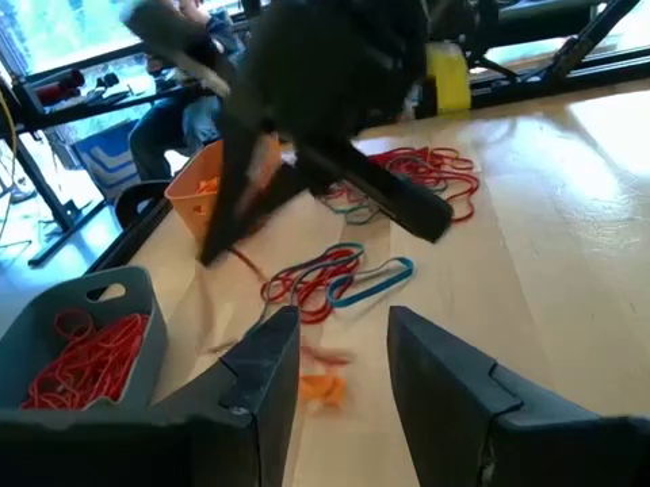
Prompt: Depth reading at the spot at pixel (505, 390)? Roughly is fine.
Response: Roughly 6 cm

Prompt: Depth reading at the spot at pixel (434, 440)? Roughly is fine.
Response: Roughly 8 cm

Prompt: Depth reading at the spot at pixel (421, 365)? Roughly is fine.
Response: Roughly 8 cm

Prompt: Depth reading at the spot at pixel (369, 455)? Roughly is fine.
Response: Roughly 23 cm

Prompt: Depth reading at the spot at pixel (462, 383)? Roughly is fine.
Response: Roughly 7 cm

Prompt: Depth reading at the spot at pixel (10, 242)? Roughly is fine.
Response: Roughly 275 cm

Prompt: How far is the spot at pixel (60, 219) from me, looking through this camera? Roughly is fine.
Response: Roughly 263 cm

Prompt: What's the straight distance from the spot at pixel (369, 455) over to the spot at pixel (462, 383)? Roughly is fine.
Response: Roughly 19 cm

